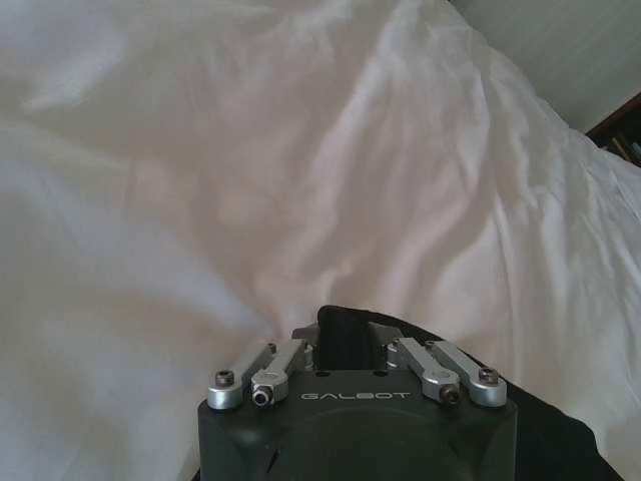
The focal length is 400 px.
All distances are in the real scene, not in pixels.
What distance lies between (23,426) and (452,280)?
296 mm

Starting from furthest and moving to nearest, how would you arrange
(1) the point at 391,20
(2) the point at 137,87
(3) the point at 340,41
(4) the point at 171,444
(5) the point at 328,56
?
(1) the point at 391,20 > (3) the point at 340,41 > (5) the point at 328,56 > (2) the point at 137,87 > (4) the point at 171,444

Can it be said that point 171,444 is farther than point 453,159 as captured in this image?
No

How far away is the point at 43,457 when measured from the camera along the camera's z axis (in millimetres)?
133

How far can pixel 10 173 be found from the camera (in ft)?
0.52

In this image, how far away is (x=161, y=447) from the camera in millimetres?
155

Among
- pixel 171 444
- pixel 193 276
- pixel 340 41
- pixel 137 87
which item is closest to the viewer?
pixel 171 444

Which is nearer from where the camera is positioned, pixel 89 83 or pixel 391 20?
pixel 89 83

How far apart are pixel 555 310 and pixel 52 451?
43.2cm

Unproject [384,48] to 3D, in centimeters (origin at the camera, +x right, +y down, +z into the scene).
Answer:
(8.9, -28.7, 57.1)

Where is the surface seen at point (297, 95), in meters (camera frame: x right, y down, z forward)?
(-0.022, -0.138, 0.362)

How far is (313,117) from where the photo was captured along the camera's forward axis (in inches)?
14.17

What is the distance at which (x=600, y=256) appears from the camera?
58.1 cm

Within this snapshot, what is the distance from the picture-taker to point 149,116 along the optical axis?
0.24 metres

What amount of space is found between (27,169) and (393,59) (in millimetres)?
512

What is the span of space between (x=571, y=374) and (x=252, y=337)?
1.016 ft

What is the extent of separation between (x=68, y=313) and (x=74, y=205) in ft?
0.16

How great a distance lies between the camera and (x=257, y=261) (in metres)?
0.24

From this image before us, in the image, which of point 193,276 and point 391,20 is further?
point 391,20

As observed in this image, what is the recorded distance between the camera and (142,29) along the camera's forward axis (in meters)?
0.27

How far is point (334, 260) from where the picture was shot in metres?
0.28

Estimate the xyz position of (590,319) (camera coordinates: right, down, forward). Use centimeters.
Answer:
(29.7, 8.1, 43.5)

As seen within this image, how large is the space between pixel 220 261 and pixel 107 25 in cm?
17.3
